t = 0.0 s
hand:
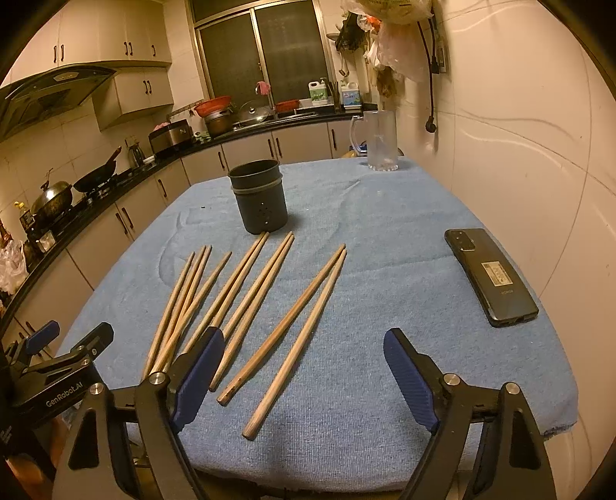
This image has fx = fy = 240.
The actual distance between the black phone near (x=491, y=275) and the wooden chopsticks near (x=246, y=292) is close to 11 inches.
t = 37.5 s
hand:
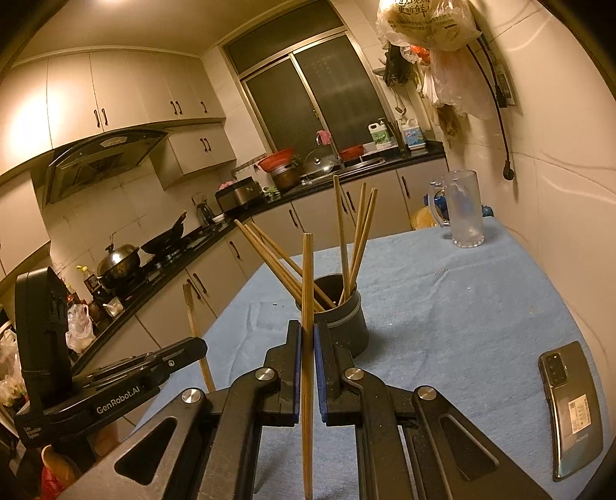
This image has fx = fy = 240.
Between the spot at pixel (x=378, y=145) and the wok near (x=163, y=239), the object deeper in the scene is the spot at pixel (x=378, y=145).
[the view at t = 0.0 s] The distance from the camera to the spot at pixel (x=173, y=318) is 9 inches.
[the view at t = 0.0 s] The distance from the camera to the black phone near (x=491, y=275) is 8 inches.
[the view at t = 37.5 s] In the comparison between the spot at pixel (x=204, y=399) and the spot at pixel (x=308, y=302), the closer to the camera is the spot at pixel (x=204, y=399).
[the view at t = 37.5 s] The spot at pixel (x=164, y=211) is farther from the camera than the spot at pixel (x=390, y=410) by 60 inches.
